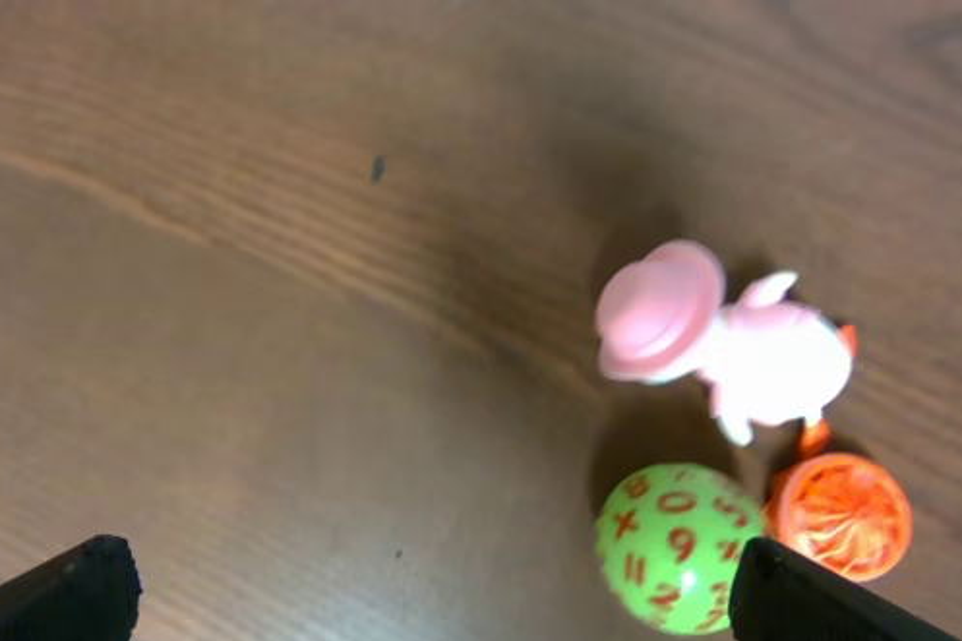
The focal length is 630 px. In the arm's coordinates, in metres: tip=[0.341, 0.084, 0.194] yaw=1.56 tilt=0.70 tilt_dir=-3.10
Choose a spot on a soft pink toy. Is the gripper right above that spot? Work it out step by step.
Soft pink toy: at (759, 347)
Where the gripper would land: (435, 527)
Error right in the image ≈ 0.138 m
Error up in the image ≈ 0.076 m
Image right, in the arm's axes = (cos(yaw), sin(yaw)) = (cos(1.56), sin(1.56)) = (0.011, 1.000)
Image up, in the arm's axes = (-sin(yaw), cos(yaw)) = (-1.000, 0.011)
Move = error right × image right + error up × image up = 0.138 × (0.011, 1.000) + 0.076 × (-1.000, 0.011) = (-0.074, 0.139) m
New position = tip + move = (0.341, 0.084) + (-0.074, 0.139) = (0.267, 0.223) m
Distance to move = √((-0.074)² + 0.139²) = 0.157 m
Lined up (within 0.02 m)? 0.157 ≥ 0.02, so no
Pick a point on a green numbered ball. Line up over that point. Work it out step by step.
Green numbered ball: at (678, 523)
Where the gripper would land: (435, 527)
Error right in the image ≈ 0.091 m
Error up in the image ≈ 0.004 m
Image right, in the arm's axes = (cos(yaw), sin(yaw)) = (cos(1.56), sin(1.56)) = (0.011, 1.000)
Image up, in the arm's axes = (-sin(yaw), cos(yaw)) = (-1.000, 0.011)
Move = error right × image right + error up × image up = 0.091 × (0.011, 1.000) + 0.004 × (-1.000, 0.011) = (-0.003, 0.091) m
New position = tip + move = (0.341, 0.084) + (-0.003, 0.091) = (0.338, 0.175) m
Distance to move = √((-0.003)² + 0.091²) = 0.091 m
Lined up before moving (within 0.02 m)? 0.091 ≥ 0.02, so no
